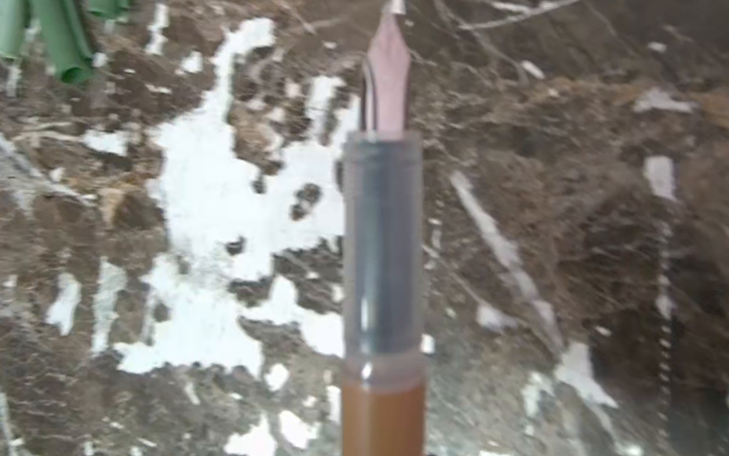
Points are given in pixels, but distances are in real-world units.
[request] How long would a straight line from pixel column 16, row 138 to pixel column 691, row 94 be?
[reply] about 276 millimeters
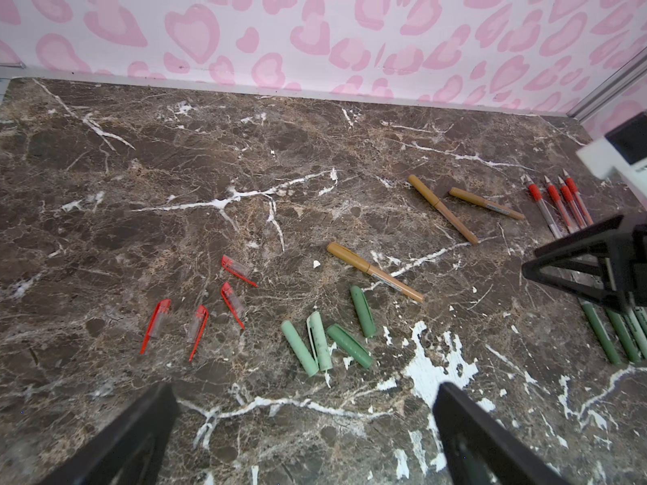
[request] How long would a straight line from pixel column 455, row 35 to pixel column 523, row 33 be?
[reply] about 138 millimeters
